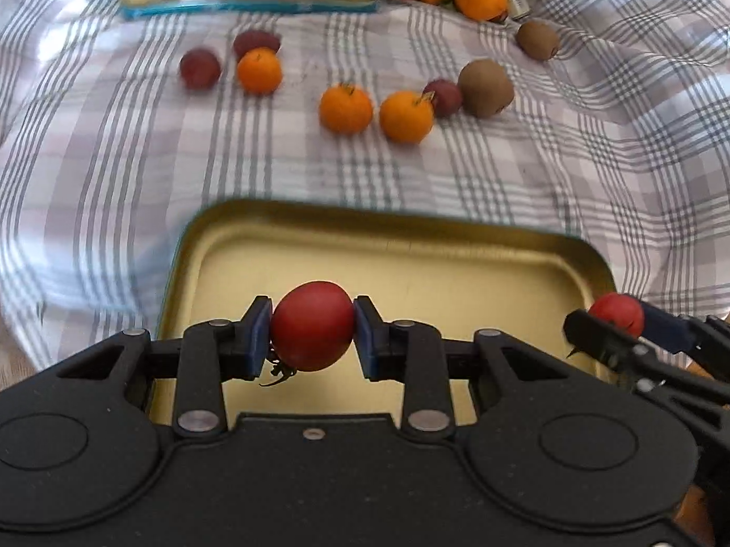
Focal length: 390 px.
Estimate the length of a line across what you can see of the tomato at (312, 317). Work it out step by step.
Actual span ≈ 3.3 cm
Opposite edges: (312, 281), (312, 370)
Span in the image = 370 − 281 = 89 px
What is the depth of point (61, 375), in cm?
6.8
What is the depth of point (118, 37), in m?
0.344
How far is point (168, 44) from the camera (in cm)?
34.5
